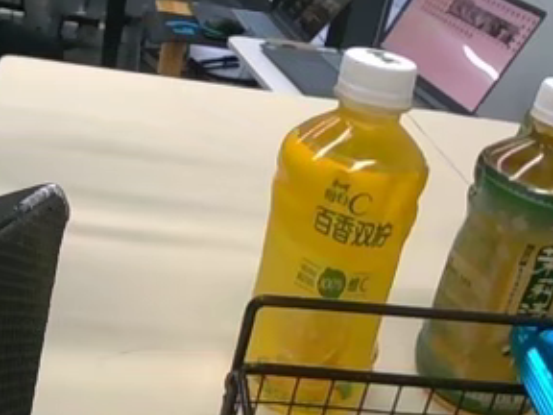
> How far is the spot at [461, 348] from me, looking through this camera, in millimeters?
351 mm
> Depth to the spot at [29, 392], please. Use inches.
3.5 in
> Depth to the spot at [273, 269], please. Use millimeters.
332 mm
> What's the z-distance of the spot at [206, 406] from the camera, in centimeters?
33.8 cm
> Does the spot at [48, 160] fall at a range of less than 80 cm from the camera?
yep
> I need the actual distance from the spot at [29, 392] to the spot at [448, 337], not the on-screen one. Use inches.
11.5 in
